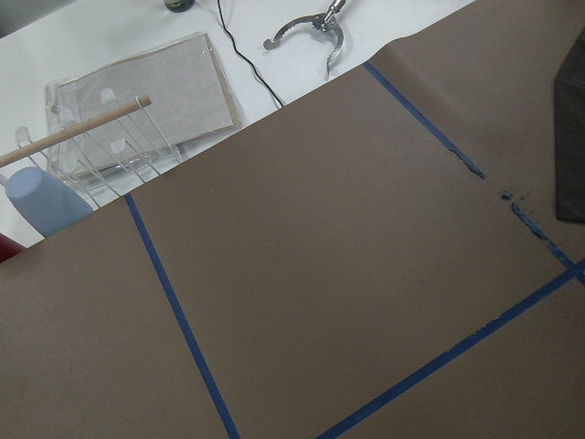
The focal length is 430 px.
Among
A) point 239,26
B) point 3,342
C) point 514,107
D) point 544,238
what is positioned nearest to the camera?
point 544,238

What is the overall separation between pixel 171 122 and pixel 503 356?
0.64m

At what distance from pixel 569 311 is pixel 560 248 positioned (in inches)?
2.84

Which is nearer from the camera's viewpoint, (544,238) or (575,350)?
(575,350)

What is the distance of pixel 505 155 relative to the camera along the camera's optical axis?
537 mm

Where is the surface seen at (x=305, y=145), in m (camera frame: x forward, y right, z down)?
(0.591, 0.018, -0.106)

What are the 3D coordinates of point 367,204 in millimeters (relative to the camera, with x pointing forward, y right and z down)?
(535, 94, -22)

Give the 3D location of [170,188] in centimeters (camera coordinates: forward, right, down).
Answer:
(59.2, -17.0, -4.6)

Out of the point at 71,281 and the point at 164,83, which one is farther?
the point at 164,83

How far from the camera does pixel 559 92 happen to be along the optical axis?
1.865 ft

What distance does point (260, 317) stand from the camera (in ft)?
1.61

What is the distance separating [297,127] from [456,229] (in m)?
0.26

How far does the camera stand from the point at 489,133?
0.56 metres

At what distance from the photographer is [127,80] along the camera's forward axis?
2.772 ft

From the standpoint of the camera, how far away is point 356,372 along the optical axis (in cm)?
44.7

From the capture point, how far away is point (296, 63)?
80.7 cm

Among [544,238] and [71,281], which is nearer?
[544,238]

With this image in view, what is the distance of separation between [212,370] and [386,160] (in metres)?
0.34

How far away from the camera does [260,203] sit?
0.56 metres

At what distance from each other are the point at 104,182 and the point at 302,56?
16.90 inches

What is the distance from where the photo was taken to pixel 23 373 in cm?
50.1

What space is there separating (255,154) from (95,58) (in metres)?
0.53

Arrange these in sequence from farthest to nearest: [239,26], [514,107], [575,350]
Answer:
[239,26], [514,107], [575,350]
